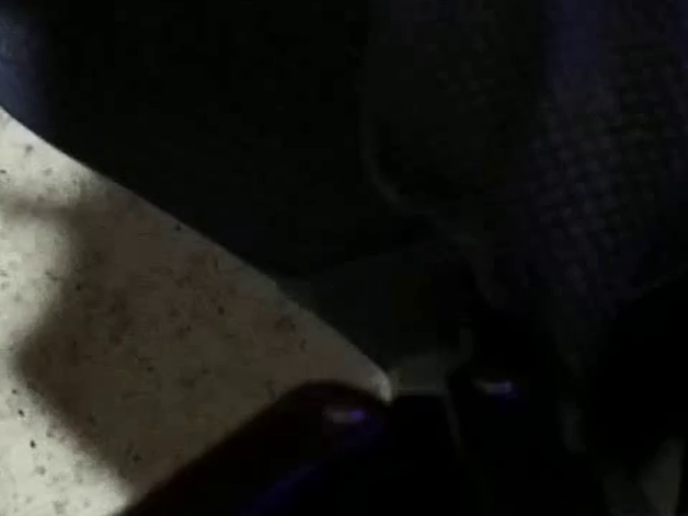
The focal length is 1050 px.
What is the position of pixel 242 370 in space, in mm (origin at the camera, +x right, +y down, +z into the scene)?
(-34, 37, 355)

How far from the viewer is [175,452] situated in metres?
0.368

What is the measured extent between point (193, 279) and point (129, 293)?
0.079 ft

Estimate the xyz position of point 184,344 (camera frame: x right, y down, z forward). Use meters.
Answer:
(-0.054, 0.029, 0.359)

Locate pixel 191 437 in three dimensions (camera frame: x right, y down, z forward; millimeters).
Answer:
(-52, 62, 366)

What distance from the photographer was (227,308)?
0.352 metres

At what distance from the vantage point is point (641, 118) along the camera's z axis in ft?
0.459

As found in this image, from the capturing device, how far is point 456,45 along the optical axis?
0.148m

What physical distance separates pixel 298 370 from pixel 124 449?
73 mm

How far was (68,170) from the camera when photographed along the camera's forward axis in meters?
0.357

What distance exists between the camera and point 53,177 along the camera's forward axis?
0.359 metres

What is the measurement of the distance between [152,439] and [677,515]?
0.843 feet

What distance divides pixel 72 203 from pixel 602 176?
0.830 feet

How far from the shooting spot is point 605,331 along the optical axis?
0.144 meters

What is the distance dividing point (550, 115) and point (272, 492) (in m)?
0.066

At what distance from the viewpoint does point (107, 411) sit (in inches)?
14.67

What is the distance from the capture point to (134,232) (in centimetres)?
35.5
